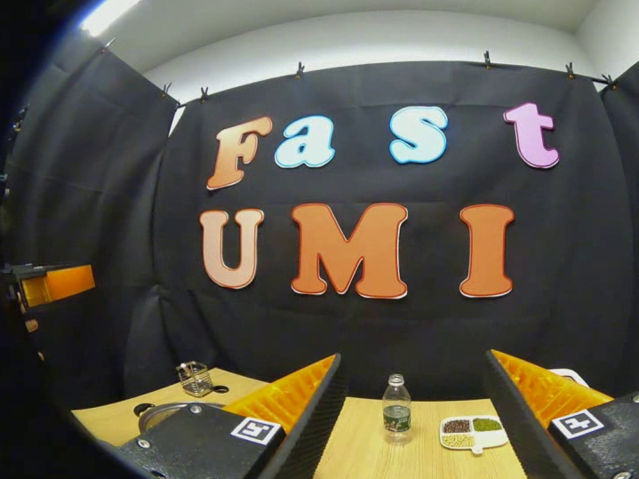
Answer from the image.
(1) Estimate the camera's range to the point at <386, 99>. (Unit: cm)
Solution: 82.9 centimeters
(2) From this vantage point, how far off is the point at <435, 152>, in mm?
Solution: 755 millimeters
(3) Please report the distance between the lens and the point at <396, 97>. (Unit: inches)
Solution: 32.2 inches
